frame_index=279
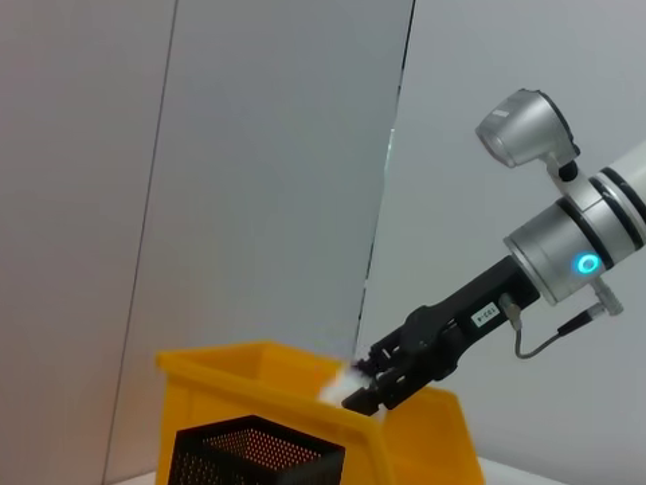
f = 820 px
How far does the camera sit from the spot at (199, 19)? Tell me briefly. Close to 26 inches.
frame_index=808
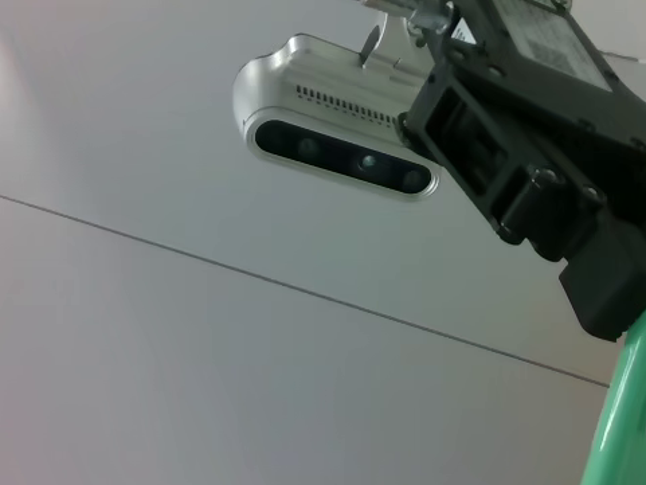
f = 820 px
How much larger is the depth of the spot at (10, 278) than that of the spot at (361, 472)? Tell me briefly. It's 5 inches farther away.
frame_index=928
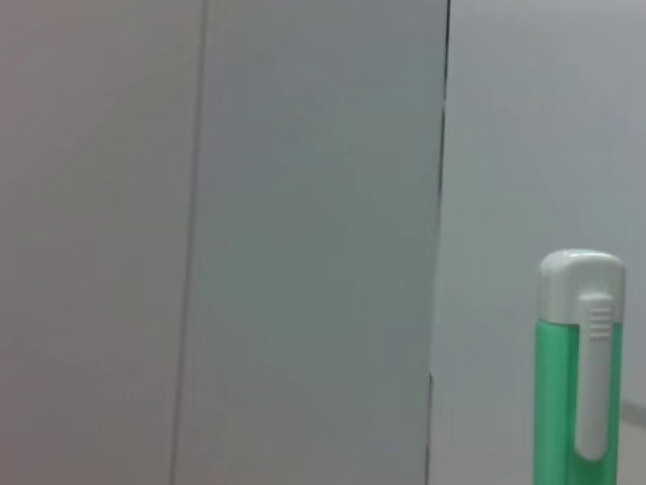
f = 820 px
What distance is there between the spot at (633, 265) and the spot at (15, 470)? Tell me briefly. I get 23 inches.
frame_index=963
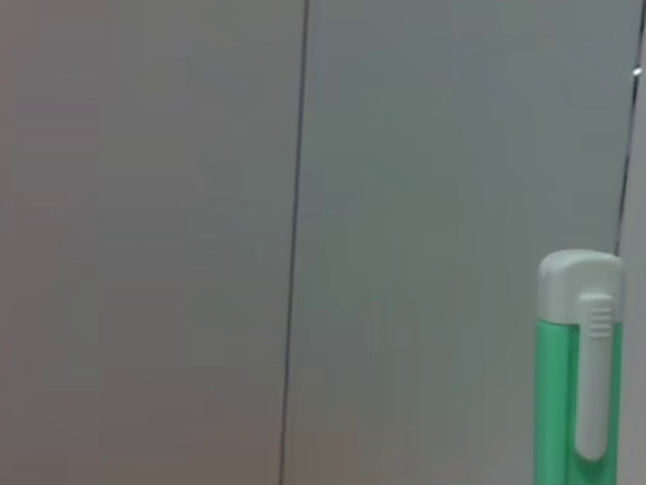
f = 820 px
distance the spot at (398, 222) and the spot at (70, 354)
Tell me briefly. About 8 inches, straight-line.
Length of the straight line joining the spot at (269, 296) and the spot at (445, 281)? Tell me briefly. Just about 6 inches.
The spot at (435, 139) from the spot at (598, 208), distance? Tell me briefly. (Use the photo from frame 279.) ~18 inches
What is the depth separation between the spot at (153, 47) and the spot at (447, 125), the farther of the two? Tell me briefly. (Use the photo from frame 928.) It's 16 inches farther away.
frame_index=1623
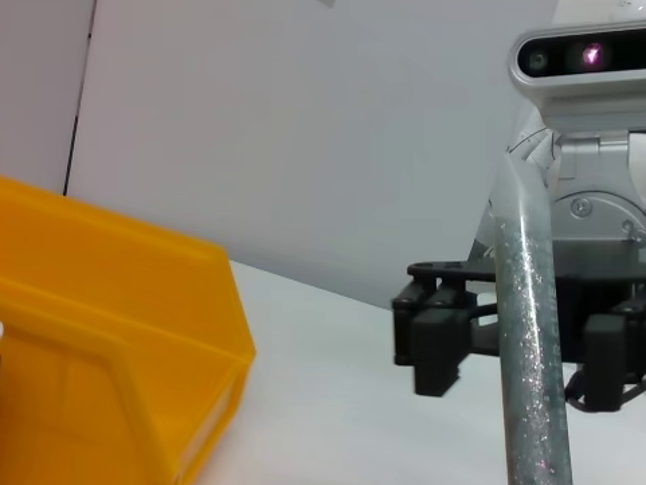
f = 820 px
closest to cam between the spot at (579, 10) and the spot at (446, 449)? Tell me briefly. I'd say the spot at (446, 449).
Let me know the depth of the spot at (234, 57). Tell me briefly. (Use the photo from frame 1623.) It's 30 inches away.
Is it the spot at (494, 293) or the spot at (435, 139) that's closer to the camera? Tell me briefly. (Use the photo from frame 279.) The spot at (494, 293) is closest.
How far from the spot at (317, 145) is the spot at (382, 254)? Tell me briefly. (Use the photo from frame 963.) The distance is about 3 inches.
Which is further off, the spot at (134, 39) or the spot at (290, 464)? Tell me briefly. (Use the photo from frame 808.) The spot at (134, 39) is deeper.
